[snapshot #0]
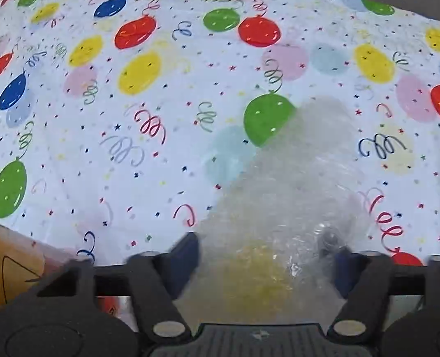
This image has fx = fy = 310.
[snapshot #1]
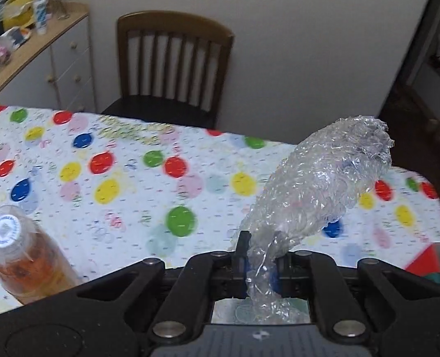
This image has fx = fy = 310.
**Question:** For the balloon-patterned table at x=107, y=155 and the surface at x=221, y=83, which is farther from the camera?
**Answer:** The surface at x=221, y=83

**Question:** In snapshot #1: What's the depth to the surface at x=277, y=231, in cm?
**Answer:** 11.9 centimeters

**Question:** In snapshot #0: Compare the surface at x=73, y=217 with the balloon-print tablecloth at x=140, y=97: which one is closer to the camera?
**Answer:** The surface at x=73, y=217

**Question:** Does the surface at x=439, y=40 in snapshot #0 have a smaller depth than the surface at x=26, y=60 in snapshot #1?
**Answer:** Yes

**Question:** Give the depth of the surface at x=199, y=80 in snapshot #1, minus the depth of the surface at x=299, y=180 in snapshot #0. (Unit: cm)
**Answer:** 90.6 centimeters

